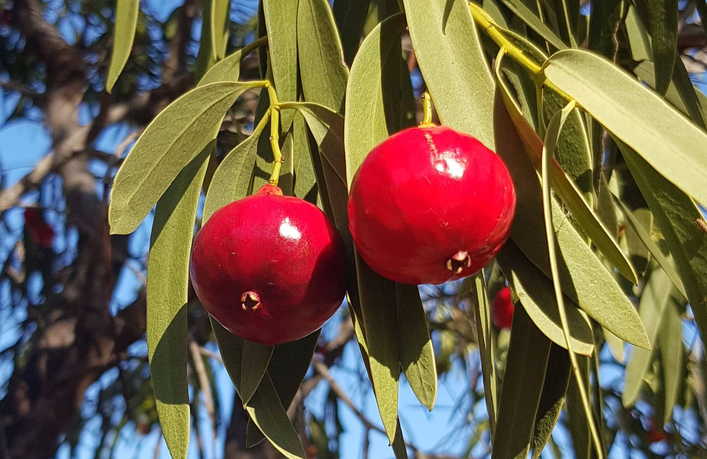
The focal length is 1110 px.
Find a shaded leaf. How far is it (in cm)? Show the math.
Location: (168, 151)
Endpoints: (110, 223), (231, 82)
Span in pixels = √((231 − 110)² + (223 − 82)²) = 186 px
True span ≈ 3.1 cm
Depth = focal length × true span ÷ span in pixels = 1110 × 3.1 ÷ 186 = 18.5 cm
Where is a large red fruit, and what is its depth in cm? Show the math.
Location: (431, 205)
Endpoints: (351, 232), (510, 179)
Span in pixels = √((510 − 351)² + (232 − 179)²) = 168 px
True span ≈ 2.4 cm
Depth = focal length × true span ÷ span in pixels = 1110 × 2.4 ÷ 168 = 15.9 cm
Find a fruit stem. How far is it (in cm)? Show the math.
Location: (274, 134)
Endpoints: (268, 82), (276, 184)
Span in pixels = √((276 − 268)² + (184 − 82)²) = 102 px
True span ≈ 1.7 cm
Depth = focal length × true span ÷ span in pixels = 1110 × 1.7 ÷ 102 = 18.5 cm
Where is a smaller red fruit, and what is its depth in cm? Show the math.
Location: (268, 268)
Endpoints: (195, 238), (342, 296)
Span in pixels = √((342 − 195)² + (296 − 238)²) = 158 px
True span ≈ 2.4 cm
Depth = focal length × true span ÷ span in pixels = 1110 × 2.4 ÷ 158 = 16.9 cm
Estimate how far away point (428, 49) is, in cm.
17.2
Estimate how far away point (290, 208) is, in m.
0.170
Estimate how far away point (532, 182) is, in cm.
16.8
